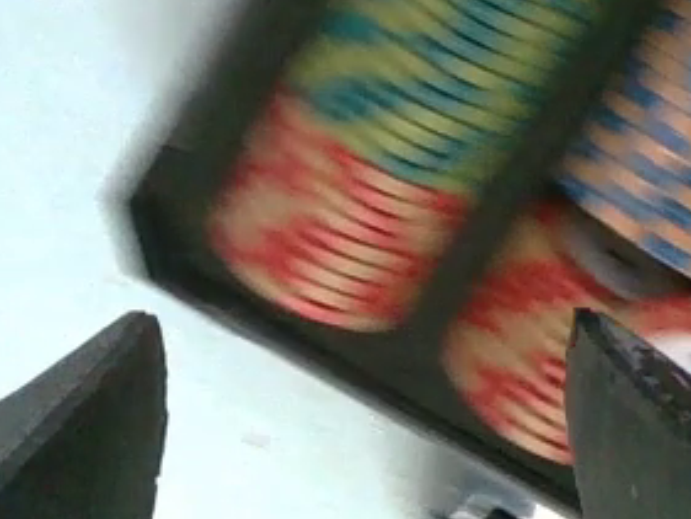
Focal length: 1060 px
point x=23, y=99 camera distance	25.2 cm.
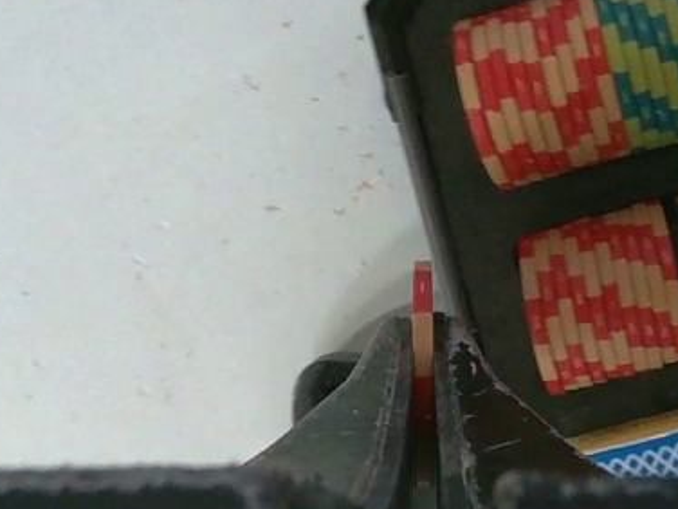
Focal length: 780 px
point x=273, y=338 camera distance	24.5 cm.
